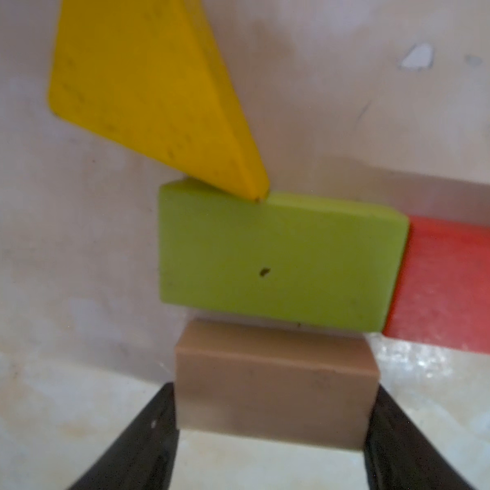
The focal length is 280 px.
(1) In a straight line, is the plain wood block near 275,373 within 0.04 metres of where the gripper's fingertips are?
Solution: yep
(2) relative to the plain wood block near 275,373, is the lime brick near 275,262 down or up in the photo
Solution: up
